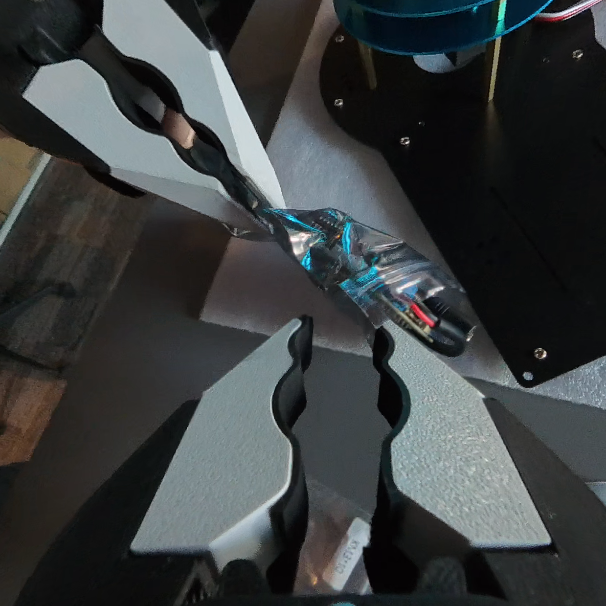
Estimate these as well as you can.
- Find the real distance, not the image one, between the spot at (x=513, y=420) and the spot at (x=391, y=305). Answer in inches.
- ~2.3 in
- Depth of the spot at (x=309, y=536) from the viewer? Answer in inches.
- ~6.7 in
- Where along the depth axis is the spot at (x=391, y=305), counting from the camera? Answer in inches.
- ~5.1 in
